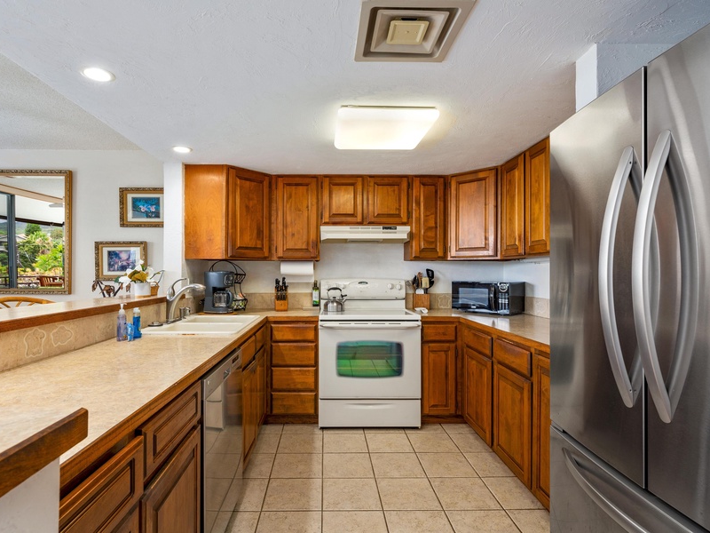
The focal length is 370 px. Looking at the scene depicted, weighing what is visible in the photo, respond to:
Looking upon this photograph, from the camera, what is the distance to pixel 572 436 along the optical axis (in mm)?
1269

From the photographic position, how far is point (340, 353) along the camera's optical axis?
9.69 ft

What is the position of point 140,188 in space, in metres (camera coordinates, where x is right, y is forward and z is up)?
(-2.10, 3.69, 0.76)

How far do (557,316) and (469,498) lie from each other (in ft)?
4.29

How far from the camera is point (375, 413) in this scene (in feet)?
9.61

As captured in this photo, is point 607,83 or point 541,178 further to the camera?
point 541,178

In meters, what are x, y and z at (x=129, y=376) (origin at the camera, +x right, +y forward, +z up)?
(-0.77, 1.29, -0.37)

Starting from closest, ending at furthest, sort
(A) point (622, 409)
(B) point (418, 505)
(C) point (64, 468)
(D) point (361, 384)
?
1. (C) point (64, 468)
2. (A) point (622, 409)
3. (B) point (418, 505)
4. (D) point (361, 384)

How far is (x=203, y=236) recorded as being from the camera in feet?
9.89

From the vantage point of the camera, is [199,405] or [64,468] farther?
[199,405]

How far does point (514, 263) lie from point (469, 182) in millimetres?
886

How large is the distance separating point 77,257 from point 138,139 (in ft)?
6.34

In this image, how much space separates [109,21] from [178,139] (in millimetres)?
1197

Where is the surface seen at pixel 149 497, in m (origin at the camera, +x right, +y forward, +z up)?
(-0.56, 1.03, -0.63)

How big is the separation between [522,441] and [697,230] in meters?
1.68

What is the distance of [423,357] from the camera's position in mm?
2995

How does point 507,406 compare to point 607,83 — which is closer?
point 607,83

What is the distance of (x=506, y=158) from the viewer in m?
2.80

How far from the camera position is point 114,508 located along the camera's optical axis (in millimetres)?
862

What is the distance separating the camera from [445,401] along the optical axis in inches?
118

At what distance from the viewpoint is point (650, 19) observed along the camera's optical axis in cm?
128

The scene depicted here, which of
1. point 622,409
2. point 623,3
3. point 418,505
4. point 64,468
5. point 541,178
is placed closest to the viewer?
point 64,468

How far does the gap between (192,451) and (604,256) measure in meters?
1.50
